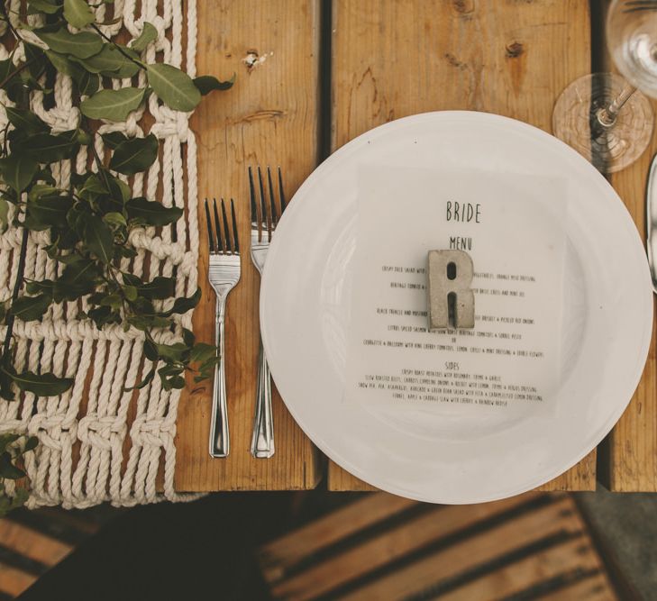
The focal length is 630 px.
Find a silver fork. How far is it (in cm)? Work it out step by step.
Location: (260, 256)
Edge pixels: (262, 456), (268, 167)
Span in the image = √((268 - 262)² + (456 - 167)²) = 289 px
Physical span ≈ 20.7 cm
Distance from the camera = focal length · physical span / span in the image = 630 · 20.7 / 289 = 45.1 cm
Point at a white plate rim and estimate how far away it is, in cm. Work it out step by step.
Location: (376, 478)
Edge pixels: (354, 138), (552, 478)
Span in the image = √((552 - 354)² + (478 - 138)²) = 393 px
Physical span ≈ 26.5 cm
Distance from the camera = focal length · physical span / span in the image = 630 · 26.5 / 393 = 42.5 cm
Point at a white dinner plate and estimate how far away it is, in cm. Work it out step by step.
Location: (439, 435)
Edge pixels: (260, 300), (650, 335)
Span in the image = √((650 - 260)² + (335 - 300)²) = 392 px
Physical span ≈ 26.7 cm
Distance from the camera = focal length · physical span / span in the image = 630 · 26.7 / 392 = 42.9 cm
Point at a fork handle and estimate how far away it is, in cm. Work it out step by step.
Location: (219, 390)
Edge pixels: (219, 455), (221, 298)
Span in the image = √((221 - 219)² + (455 - 298)²) = 157 px
Physical span ≈ 11.3 cm
Distance from the camera = focal length · physical span / span in the image = 630 · 11.3 / 157 = 45.3 cm
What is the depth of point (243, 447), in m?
0.458
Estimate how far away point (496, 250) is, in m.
0.443
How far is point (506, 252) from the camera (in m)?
0.443
